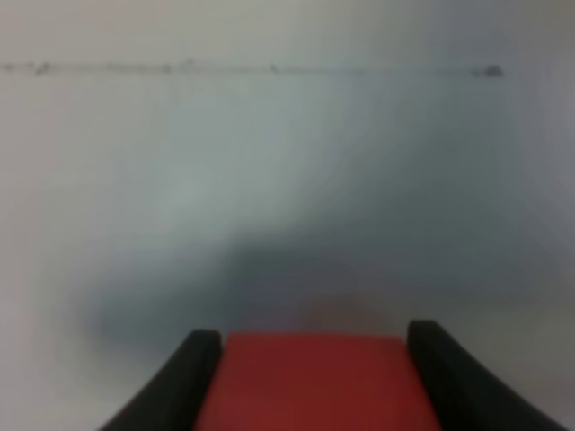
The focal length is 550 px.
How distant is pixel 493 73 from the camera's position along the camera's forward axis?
12.8 cm

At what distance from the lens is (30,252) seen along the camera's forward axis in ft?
0.463

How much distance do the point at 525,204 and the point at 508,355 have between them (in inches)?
1.44

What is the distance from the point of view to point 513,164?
12.9 centimetres

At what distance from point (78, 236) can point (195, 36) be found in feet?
0.190

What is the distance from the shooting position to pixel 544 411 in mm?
134

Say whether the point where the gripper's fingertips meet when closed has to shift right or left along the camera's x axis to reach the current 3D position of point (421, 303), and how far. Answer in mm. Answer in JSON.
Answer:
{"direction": "right", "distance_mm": 30}

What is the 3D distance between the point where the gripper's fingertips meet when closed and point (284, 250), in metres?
0.026

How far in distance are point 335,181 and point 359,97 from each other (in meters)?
0.021

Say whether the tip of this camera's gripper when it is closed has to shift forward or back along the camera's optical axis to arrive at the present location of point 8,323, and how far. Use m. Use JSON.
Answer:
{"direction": "forward", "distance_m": 0.024}

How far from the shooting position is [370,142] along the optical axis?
131mm

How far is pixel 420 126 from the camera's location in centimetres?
13.0

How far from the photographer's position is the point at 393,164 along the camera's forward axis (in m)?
0.131

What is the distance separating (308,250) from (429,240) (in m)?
0.029

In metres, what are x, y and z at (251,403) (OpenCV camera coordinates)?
(-0.007, 0.034, 0.098)

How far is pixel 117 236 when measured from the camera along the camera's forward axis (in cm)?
13.9

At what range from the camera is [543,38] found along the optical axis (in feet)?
0.414

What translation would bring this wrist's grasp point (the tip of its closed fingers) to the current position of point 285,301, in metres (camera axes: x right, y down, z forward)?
(-0.004, -0.009, 0.016)

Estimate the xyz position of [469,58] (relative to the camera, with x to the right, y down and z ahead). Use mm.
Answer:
(42, -37, 128)

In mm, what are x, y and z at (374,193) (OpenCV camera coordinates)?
(20, -6, 132)

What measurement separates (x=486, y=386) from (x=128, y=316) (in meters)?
0.090
